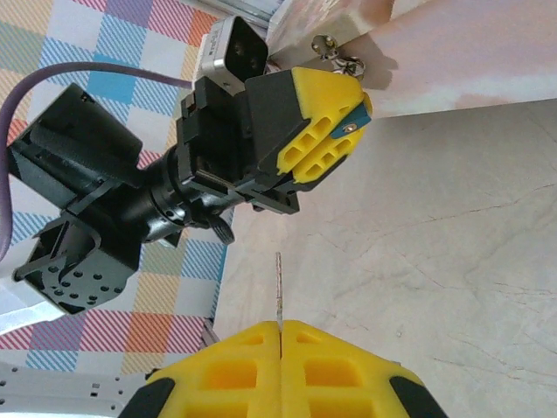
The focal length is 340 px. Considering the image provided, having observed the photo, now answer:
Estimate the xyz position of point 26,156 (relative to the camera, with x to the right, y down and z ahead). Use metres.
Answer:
(-0.162, -0.033, 0.217)

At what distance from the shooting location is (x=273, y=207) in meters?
0.238

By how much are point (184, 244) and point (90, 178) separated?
567mm

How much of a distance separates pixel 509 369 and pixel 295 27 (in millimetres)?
251

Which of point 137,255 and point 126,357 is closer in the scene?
point 137,255

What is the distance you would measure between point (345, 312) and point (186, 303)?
0.535 m

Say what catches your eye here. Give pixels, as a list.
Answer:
- key (279, 288)

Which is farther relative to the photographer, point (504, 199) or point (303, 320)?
point (303, 320)

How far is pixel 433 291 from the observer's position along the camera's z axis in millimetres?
250

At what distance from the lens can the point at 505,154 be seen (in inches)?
8.65

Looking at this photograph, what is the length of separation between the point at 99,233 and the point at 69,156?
0.063 m

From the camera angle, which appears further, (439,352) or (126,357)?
(126,357)

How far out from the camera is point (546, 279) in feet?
0.612

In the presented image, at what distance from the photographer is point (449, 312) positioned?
0.235 m

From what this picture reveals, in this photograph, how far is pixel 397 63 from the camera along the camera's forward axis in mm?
185

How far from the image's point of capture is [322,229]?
404 mm

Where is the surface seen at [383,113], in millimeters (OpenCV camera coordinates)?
(74, -68, 243)

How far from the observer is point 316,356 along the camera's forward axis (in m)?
0.072
